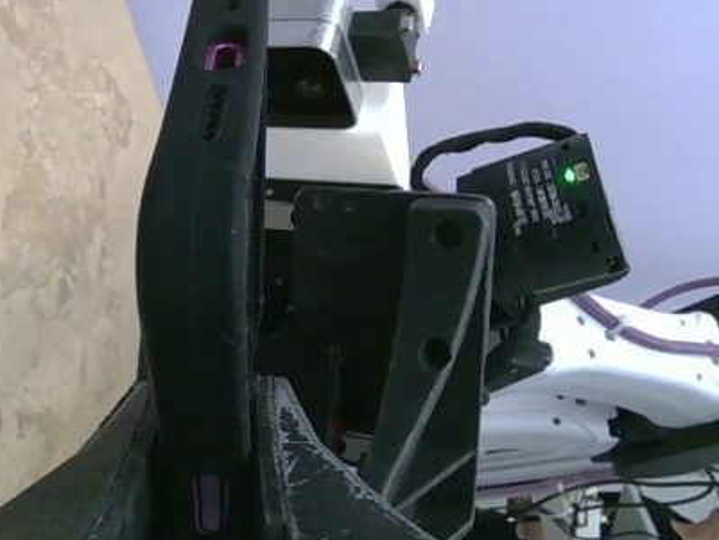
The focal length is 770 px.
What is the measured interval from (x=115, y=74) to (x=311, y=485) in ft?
2.10

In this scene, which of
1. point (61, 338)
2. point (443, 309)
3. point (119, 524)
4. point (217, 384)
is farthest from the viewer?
point (61, 338)

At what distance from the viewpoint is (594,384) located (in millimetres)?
445

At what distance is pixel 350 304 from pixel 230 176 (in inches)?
5.97

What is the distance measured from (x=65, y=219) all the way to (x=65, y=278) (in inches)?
1.79

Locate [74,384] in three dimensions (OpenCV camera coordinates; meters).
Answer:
(-0.194, 0.078, 0.504)

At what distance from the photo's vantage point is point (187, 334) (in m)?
0.10

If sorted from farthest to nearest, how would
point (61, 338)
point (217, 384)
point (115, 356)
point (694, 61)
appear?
point (694, 61), point (115, 356), point (61, 338), point (217, 384)

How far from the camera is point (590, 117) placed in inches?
28.76

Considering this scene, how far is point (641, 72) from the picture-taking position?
0.71 m

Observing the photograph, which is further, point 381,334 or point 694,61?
point 694,61

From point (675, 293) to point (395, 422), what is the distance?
2.125 feet

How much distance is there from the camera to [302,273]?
24.8cm

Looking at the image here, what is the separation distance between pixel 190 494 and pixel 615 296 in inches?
28.92

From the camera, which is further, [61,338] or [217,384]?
[61,338]

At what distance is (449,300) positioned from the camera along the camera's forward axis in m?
0.22

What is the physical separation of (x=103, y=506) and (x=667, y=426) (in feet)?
1.60

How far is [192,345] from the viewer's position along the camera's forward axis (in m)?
0.10

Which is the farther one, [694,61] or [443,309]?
[694,61]

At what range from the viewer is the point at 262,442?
0.11 m

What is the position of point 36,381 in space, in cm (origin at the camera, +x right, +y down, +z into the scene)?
(-20.4, 7.0, 46.3)

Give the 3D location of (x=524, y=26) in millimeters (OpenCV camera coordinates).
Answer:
(143, -217, 707)

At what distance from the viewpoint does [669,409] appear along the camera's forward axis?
0.48 meters
